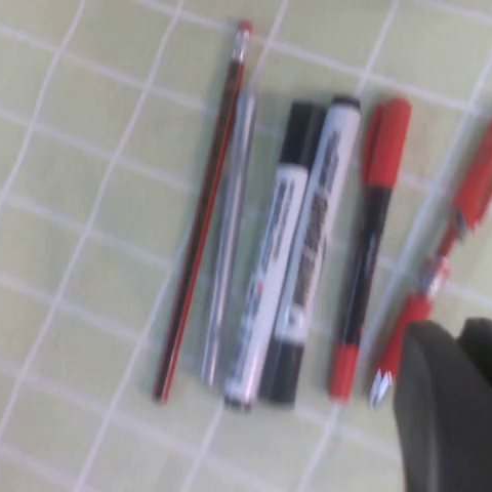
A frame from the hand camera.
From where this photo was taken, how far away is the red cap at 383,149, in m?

0.273 m

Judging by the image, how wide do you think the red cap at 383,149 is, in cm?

1.7 cm

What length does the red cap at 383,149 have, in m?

0.039 m

